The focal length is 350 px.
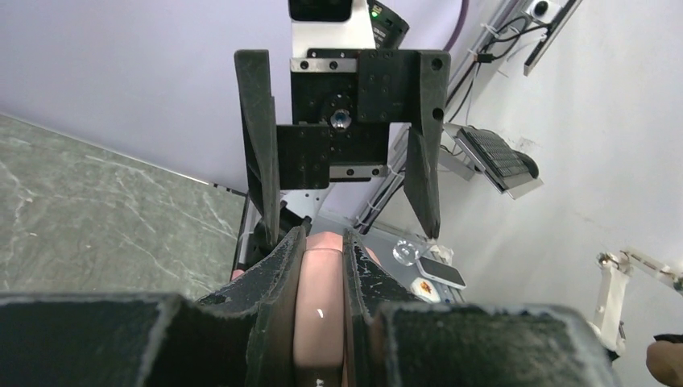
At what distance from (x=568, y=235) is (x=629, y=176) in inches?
12.09

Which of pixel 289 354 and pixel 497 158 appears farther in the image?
pixel 497 158

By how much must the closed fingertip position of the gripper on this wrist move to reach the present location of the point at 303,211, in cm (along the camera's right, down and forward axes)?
(-5.3, 0.8, 40.1)

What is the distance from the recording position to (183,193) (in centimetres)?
70.7

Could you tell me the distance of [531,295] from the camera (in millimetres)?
1599

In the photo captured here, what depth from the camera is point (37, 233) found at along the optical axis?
0.49 meters

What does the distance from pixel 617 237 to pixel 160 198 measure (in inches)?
68.34

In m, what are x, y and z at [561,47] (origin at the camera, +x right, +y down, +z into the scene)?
(0.605, -0.404, 0.940)

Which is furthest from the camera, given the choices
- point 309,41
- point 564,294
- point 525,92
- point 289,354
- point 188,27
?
point 564,294

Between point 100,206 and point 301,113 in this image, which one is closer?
point 301,113

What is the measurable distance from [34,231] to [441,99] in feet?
1.88

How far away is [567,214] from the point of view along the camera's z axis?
1340mm

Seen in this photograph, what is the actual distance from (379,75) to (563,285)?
1760 mm

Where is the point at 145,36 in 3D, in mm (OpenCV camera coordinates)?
(-367, -298, 646)

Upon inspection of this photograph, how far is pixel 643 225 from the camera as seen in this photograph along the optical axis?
1.45 m

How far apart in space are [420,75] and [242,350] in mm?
214

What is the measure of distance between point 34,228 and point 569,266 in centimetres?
180.3

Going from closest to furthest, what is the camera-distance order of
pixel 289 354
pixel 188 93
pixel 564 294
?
pixel 289 354 < pixel 188 93 < pixel 564 294

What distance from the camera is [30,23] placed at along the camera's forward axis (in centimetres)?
61.2

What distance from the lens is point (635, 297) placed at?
162.7 cm

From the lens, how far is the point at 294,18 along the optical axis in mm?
236

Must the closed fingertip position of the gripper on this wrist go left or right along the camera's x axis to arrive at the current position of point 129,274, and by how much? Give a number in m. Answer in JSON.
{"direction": "left", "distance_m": 0.303}

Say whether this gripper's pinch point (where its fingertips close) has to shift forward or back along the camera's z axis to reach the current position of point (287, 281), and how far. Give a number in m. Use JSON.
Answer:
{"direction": "back", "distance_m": 0.061}

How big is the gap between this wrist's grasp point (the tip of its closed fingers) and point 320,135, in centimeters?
12.0

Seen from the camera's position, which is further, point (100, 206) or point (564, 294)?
point (564, 294)

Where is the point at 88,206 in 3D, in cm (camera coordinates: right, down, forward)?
(-41.3, 1.8, 56.5)

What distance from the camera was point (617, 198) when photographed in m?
1.33
